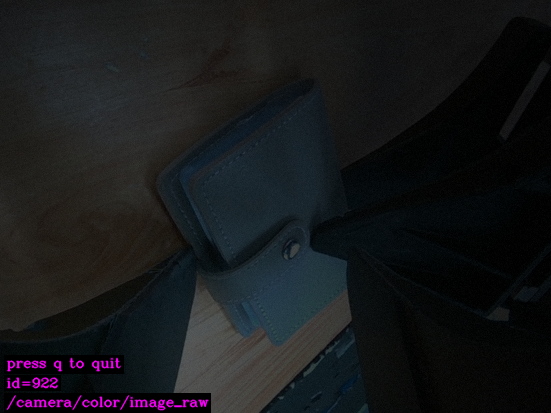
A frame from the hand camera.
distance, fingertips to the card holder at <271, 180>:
2.9 centimetres
